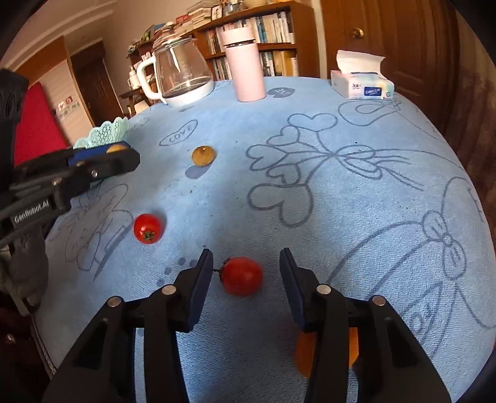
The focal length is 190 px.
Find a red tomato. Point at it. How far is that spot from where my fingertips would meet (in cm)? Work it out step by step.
Where the fingertips would meet: at (248, 256), depth ≈ 12.9 cm
Red tomato: at (240, 273), depth ≈ 11.0 cm
Forward = object depth - fingertip depth = 11.0 - 12.9 = -1.9 cm
Right of the fingertips ≈ -0.5 cm
Down from the fingertips ≈ 0.6 cm
Distance = sqrt(forward^2 + right^2 + down^2) = sqrt((-1.9)^2 + (-0.5)^2 + 0.6^2) = 2.1 cm
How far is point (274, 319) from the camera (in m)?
0.104
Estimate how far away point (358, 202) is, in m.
0.149
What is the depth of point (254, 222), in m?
0.158
